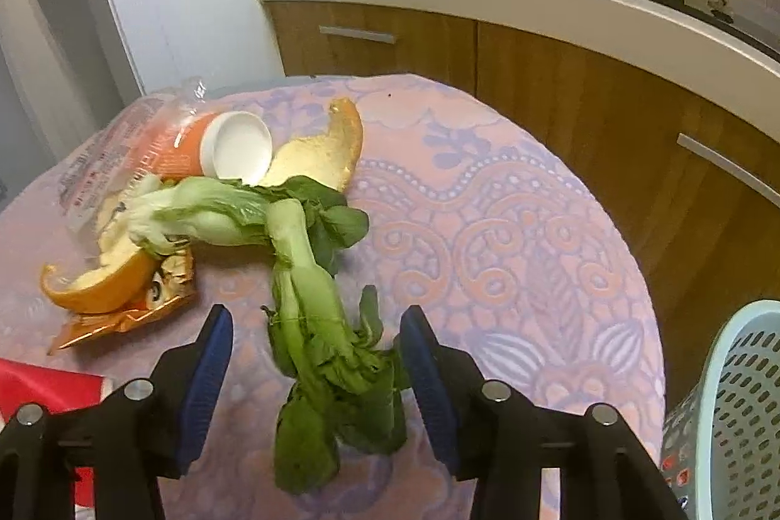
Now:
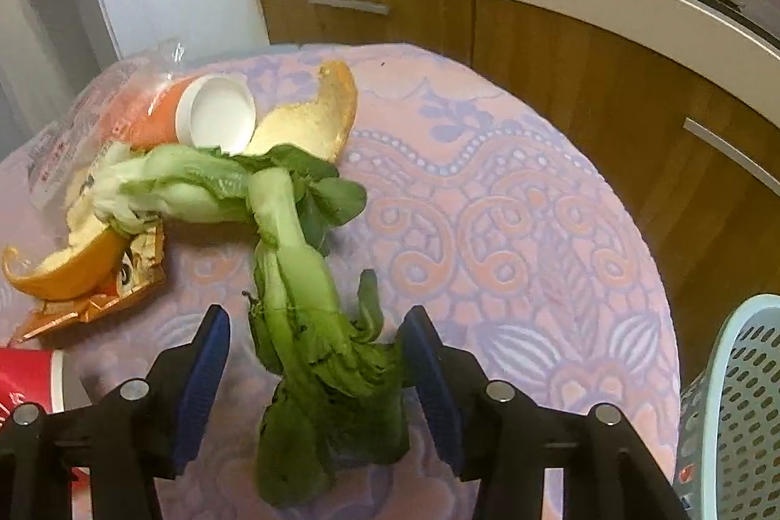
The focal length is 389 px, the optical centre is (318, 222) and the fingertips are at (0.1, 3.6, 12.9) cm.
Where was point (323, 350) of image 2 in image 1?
[329, 354]
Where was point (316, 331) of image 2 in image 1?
[323, 338]
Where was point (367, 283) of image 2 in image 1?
[367, 297]
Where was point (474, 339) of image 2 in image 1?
[466, 346]
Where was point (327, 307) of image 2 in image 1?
[332, 317]
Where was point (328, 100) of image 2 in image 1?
[338, 133]
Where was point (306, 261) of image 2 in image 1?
[315, 278]
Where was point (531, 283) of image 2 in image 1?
[520, 296]
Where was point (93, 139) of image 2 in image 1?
[124, 169]
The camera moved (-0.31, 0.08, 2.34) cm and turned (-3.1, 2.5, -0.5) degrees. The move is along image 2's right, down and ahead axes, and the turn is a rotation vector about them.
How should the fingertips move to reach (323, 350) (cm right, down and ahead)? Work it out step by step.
In image 1: (329, 354)
Lens distortion: small
Without the rotation = (329, 354) rotated by (3.1, -2.5, 0.5) degrees = (311, 331)
Disparity in y = 331 - 350 = -19 px
Pixels from centre = 331 - 222 = 109 px
Depth = (focal length · move down - pixels from centre · move ahead) / disparity = (389 · 0.08 - 109 · 2.34) / (-19) = (31.12 - 255.06) / (-19) = -223.94 / (-19) = 11.8 cm
Right of the camera = (x - centre x) · depth / focal length = (323 - 318) · 11.8 / 389 = 0.2 cm
Down from the camera = (y - centre y) · depth / focal length = (350 - 222) · 11.8 / 389 = 3.9 cm
From the fingertips = (right, down, depth) - fingertips = (0.2, 3.9, 11.8) - (0.1, 3.6, 12.9) = (0.1, 0.3, -1.1) cm
Between the fingers? yes
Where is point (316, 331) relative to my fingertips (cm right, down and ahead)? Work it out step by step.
In image 1: (323, 338)
Lens distortion: too large to triangulate
Depth ≈ 12.1 cm
Right of the camera = (x - centre x) · depth / focal length = (316 - 318) · 12.1 / 389 = -0.1 cm
Down from the camera = (y - centre y) · depth / focal length = (331 - 222) · 12.1 / 389 = 3.4 cm
From the fingertips = (right, down, depth) - fingertips = (-0.1, 3.4, 12.1) - (0.1, 3.6, 12.9) = (-0.2, -0.2, -0.8) cm
Between the fingers? yes
